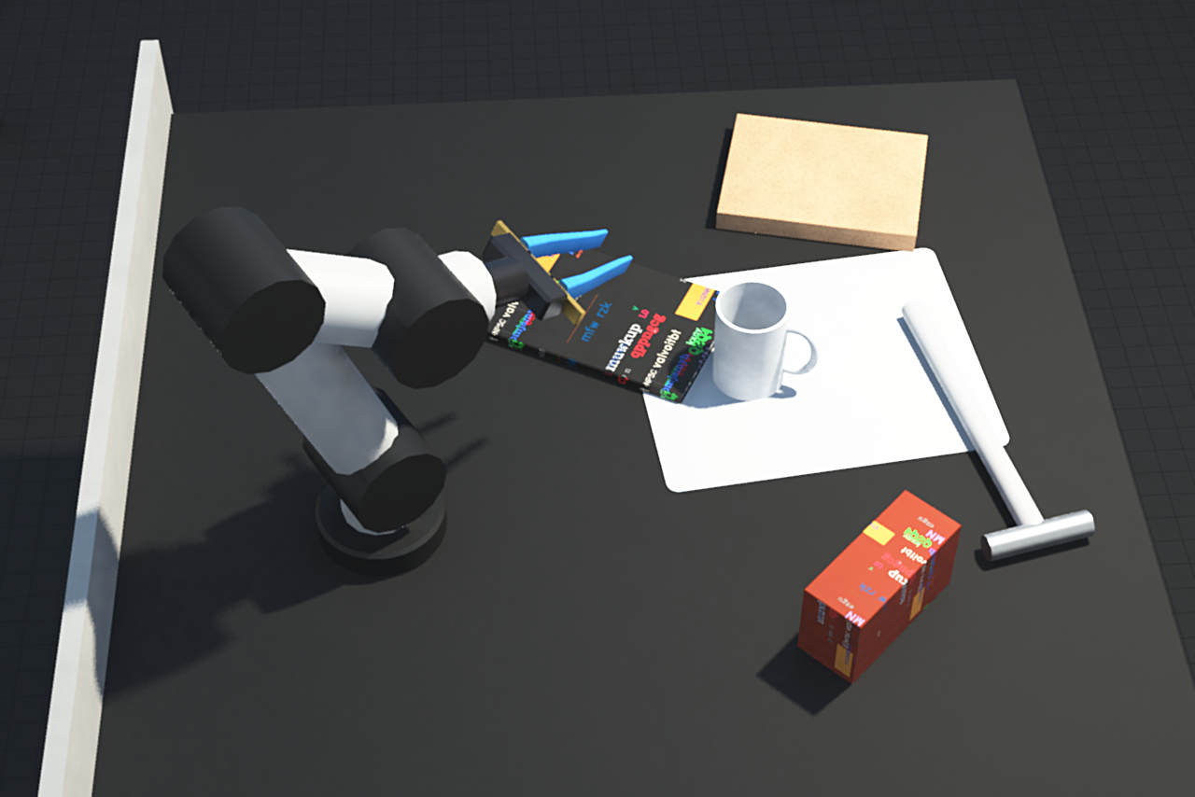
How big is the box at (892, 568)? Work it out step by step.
Actual span ~ 18.4 cm
Opposite edges: (810, 655), (944, 515)
Span in the image = sqrt((944 - 810)**2 + (655 - 515)**2) = 194 px
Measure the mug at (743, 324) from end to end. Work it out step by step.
Actual span ~ 11.9 cm
Opposite edges: (723, 291), (780, 386)
Span in the image = sqrt((780 - 723)**2 + (386 - 291)**2) = 111 px
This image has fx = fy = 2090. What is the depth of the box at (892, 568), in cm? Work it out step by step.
Distance from the camera = focal length * actual span / span in the image = 2090 * 18.4 / 194 = 198.2 cm
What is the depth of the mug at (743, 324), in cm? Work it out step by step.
Distance from the camera = focal length * actual span / span in the image = 2090 * 11.9 / 111 = 224.1 cm
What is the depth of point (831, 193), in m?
2.385
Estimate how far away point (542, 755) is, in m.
1.926
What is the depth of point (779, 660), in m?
1.995
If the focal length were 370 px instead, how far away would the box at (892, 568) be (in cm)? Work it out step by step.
Distance from the camera = focal length * actual span / span in the image = 370 * 18.4 / 194 = 35.1 cm
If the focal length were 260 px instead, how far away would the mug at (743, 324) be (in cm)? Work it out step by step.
Distance from the camera = focal length * actual span / span in the image = 260 * 11.9 / 111 = 27.9 cm
